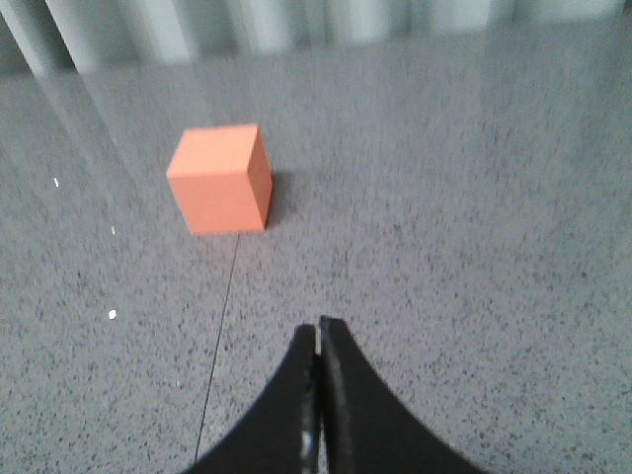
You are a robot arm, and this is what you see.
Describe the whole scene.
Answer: An orange block sits on a grey speckled surface, with a thin dark seam running from near the block toward the camera. The dark tip of a gripper shows at the bottom edge. A pale, blurry strip runs along the top of the view.
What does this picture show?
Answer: It shows an orange block on a grey speckled surface, with a dark gripper at the bottom edge.
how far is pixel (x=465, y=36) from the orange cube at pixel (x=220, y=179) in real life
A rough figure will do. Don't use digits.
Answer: Four hundred eleven millimetres
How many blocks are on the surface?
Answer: Just one
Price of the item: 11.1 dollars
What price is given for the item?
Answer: The price given is 11.1 dollars.
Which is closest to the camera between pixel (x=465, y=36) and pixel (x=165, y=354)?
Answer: Pixel (x=165, y=354)
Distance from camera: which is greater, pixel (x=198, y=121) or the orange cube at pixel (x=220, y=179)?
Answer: Pixel (x=198, y=121)
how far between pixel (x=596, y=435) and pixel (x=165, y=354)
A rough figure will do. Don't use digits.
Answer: Two hundred forty-six millimetres
